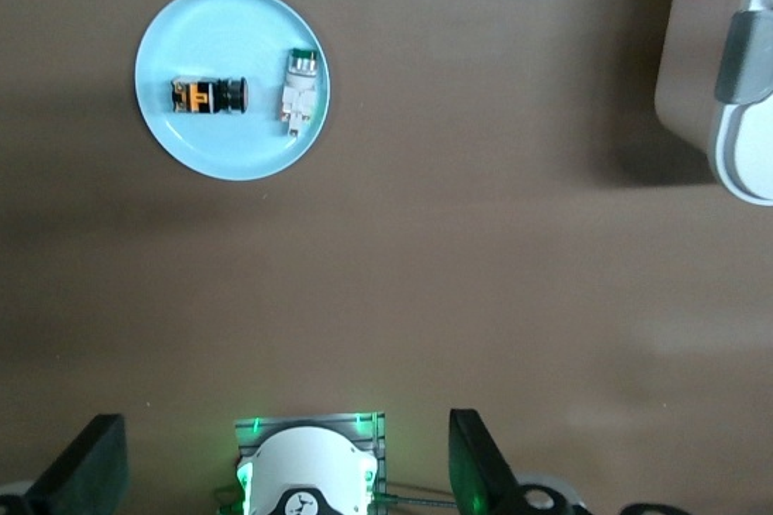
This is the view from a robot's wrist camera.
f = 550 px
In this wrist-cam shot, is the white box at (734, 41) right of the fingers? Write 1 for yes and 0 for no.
1

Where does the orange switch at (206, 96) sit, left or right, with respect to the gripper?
left

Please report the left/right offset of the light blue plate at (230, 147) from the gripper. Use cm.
8.8 left

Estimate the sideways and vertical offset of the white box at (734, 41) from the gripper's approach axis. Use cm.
30.0 right, then 16.6 up

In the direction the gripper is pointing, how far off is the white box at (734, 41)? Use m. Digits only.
0.237

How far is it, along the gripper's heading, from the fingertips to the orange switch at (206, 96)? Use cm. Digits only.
35.5

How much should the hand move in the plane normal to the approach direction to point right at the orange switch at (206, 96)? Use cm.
10.1 left, then 14.2 up

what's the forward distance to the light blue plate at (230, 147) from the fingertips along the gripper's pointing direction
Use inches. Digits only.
15.9

